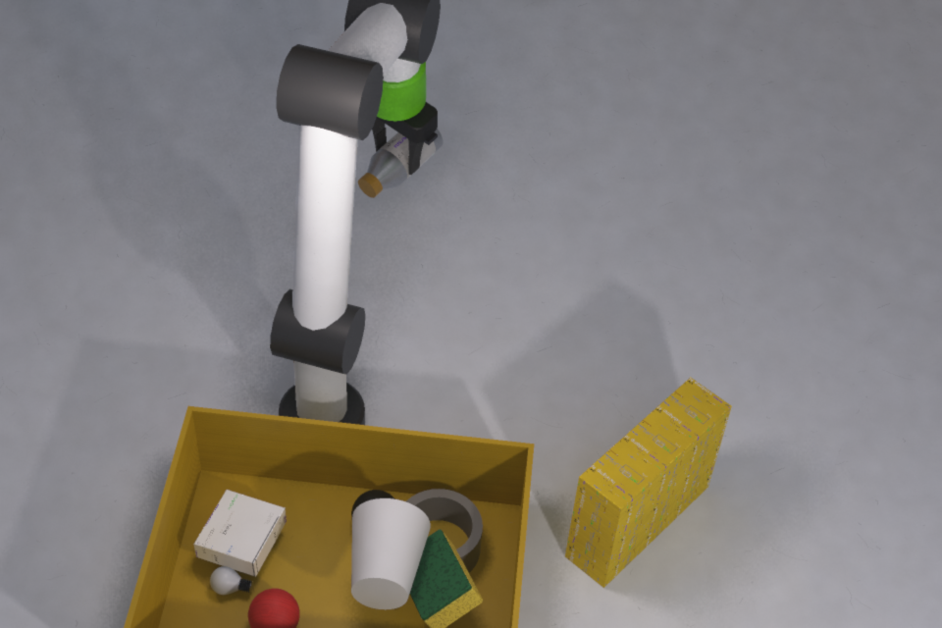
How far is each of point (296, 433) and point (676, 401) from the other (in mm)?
437

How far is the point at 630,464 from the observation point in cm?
161.8

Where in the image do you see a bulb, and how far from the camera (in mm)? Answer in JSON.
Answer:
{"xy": [229, 581], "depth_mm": 1648}

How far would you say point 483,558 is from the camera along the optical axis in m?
1.716

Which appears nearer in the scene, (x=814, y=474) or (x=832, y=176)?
(x=814, y=474)

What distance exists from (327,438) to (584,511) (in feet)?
1.014

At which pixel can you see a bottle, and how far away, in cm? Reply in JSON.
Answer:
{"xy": [393, 164], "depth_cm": 184.5}

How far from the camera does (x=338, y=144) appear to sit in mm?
1519

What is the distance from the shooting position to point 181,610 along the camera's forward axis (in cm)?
165.2

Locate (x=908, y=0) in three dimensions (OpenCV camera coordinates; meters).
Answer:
(0.737, -0.528, 2.487)

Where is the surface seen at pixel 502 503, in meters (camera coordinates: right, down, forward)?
(0.038, 0.227, 1.768)

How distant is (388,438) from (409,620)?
0.207 meters

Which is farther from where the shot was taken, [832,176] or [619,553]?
[832,176]

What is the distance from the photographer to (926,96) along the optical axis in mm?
2321

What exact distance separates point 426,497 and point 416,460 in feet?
0.144

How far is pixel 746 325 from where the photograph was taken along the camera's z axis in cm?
198.2

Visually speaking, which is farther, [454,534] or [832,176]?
[832,176]

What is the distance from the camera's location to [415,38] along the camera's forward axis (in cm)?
162.2

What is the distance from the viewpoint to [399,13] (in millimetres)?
1619
